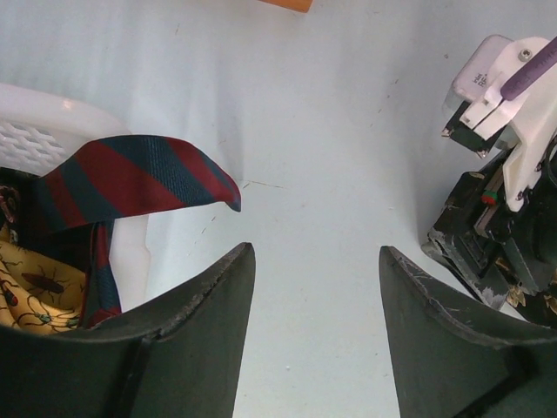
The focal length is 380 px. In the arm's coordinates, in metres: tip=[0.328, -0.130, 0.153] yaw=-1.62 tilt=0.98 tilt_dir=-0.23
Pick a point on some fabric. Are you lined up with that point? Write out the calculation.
Fabric: pixel (30, 224)
Where the gripper would land, going straight down: (266, 245)
Error right in the picture ≈ -0.143 m
Error up in the picture ≈ 0.015 m
Picture right, in the arm's axes = (cos(yaw), sin(yaw)) = (cos(-1.62), sin(-1.62)) = (-0.049, -0.999)
Picture up, in the arm's axes = (-sin(yaw), cos(yaw)) = (0.999, -0.049)
Move = error right * picture right + error up * picture up = -0.143 * (-0.049, -0.999) + 0.015 * (0.999, -0.049) = (0.022, 0.142) m
Target = tip + move = (0.328, -0.130) + (0.022, 0.142) = (0.350, 0.012) m
Length of the move = sqrt(0.022^2 + 0.142^2) = 0.144 m
Lined up (within 0.02 m)? 0.144 >= 0.02, so no
